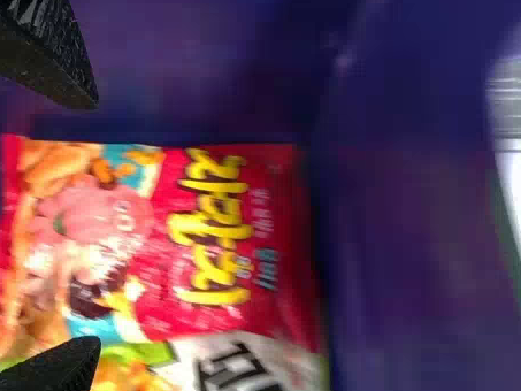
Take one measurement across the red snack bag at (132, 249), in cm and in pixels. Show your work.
True size ≈ 14.7 cm
Opposite edges: (128, 145), (136, 343)
Size in pixels = √((136 − 128)² + (343 − 145)²) = 198 px
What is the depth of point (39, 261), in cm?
29.6
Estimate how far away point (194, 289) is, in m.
0.306
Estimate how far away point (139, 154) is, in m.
0.339
